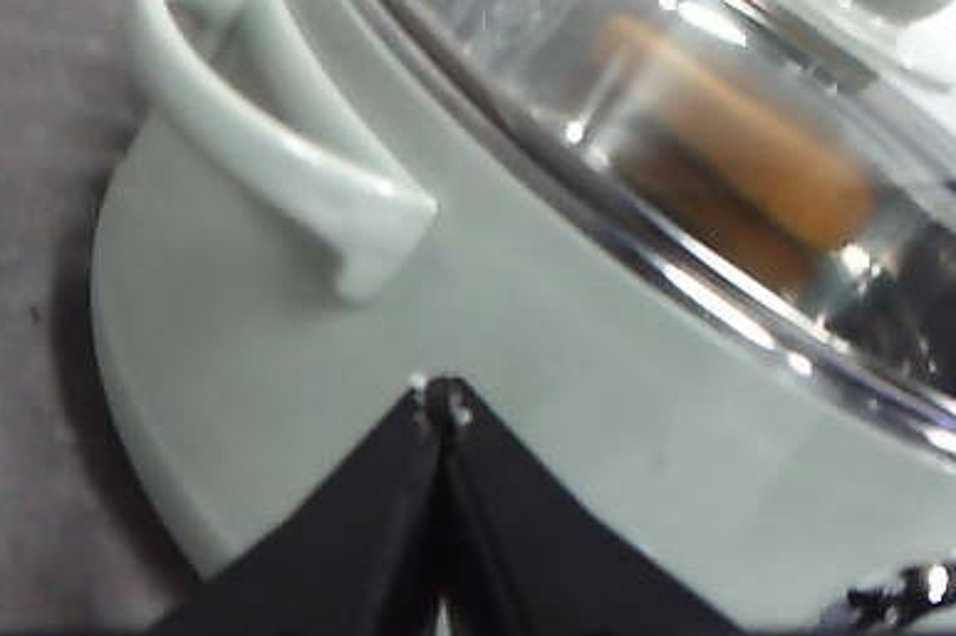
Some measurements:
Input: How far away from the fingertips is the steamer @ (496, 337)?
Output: Looks like 5.1 centimeters.
